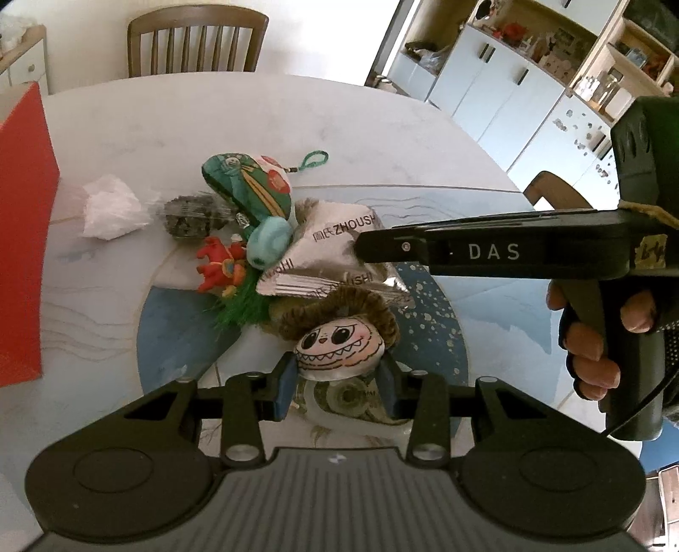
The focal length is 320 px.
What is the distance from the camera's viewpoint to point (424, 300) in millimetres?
256

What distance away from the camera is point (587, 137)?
1.254 meters

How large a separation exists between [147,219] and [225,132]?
6.12 inches

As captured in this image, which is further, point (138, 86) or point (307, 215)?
point (138, 86)

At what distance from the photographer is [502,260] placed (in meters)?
0.107

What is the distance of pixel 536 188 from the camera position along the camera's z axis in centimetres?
59.9

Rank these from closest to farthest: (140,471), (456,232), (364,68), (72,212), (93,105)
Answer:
(140,471) < (456,232) < (72,212) < (93,105) < (364,68)

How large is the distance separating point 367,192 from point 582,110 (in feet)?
6.247

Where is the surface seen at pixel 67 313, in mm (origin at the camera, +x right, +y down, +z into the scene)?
(-182, 20, 157)

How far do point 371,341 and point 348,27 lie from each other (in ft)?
4.167

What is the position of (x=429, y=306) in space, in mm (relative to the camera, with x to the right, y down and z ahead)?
(77, 20, 254)

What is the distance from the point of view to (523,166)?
1.718 meters

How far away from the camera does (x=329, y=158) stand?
1.077 ft

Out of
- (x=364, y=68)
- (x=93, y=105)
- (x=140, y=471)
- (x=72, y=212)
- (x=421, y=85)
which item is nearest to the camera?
(x=140, y=471)

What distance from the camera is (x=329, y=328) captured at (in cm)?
15.2

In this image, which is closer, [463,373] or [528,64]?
[463,373]

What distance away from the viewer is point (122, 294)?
0.180m

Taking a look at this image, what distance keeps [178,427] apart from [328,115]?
0.414 metres

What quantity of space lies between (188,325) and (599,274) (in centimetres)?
21.4

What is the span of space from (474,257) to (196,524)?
12.0 cm

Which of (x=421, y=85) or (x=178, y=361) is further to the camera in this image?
(x=421, y=85)

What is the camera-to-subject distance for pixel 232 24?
700 millimetres

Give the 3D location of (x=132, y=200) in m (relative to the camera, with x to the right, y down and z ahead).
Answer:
(-0.155, -0.063, 0.200)
